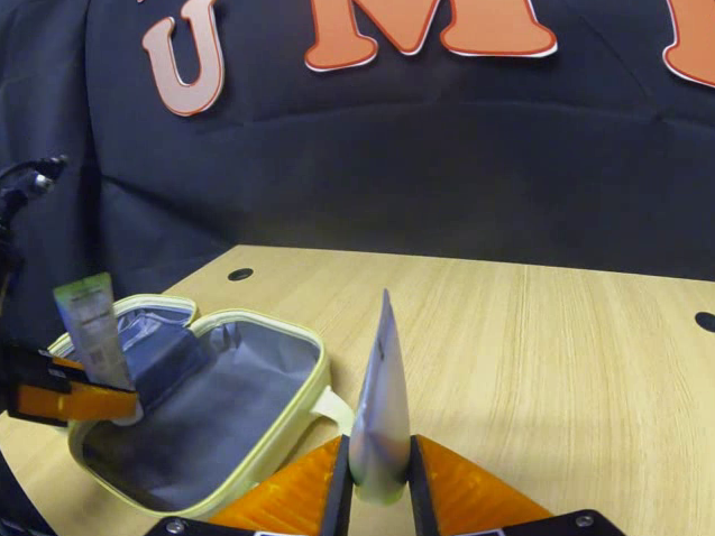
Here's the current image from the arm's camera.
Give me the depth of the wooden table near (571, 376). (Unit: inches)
Depth: 13.4 inches.

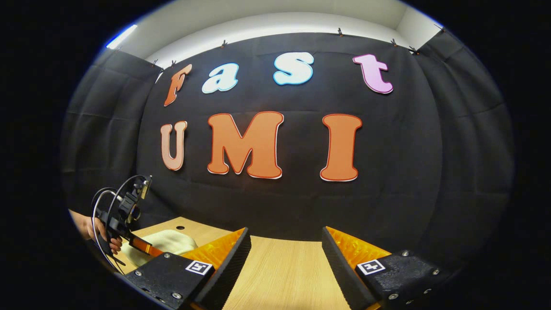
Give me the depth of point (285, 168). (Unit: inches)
Depth: 24.1 inches.

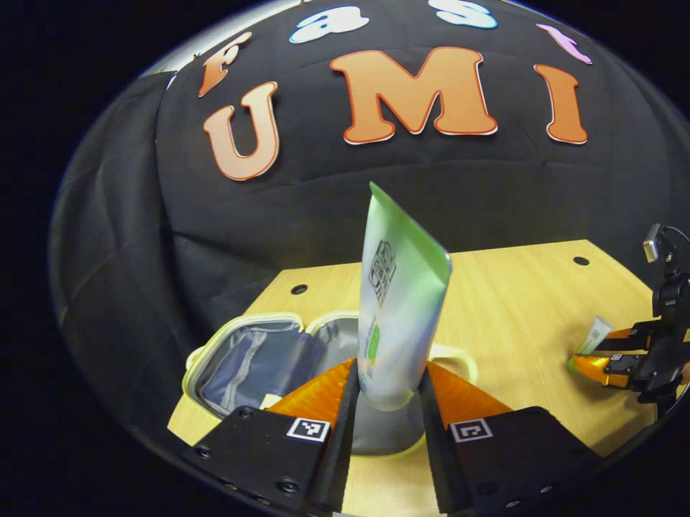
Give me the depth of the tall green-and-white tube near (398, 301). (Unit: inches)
Depth: 3.2 inches.

